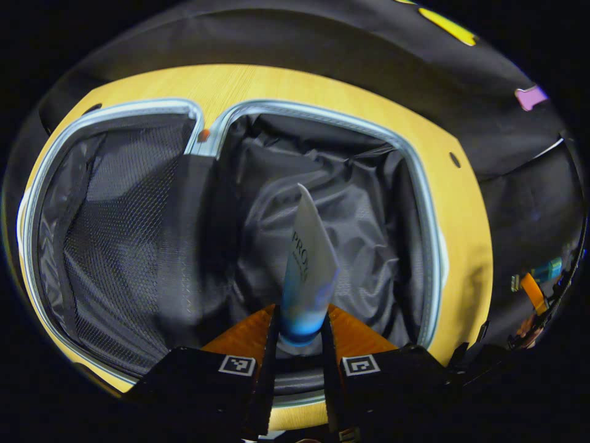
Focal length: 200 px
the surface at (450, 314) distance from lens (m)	0.253
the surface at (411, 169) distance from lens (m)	0.186
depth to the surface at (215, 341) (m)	0.077
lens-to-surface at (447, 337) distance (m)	0.240
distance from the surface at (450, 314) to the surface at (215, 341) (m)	0.418
